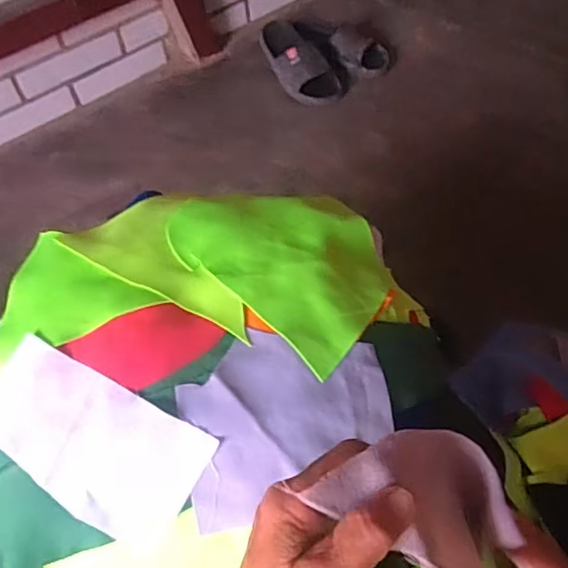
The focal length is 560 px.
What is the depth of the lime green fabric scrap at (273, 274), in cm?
45.2
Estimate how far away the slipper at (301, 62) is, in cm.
128.2
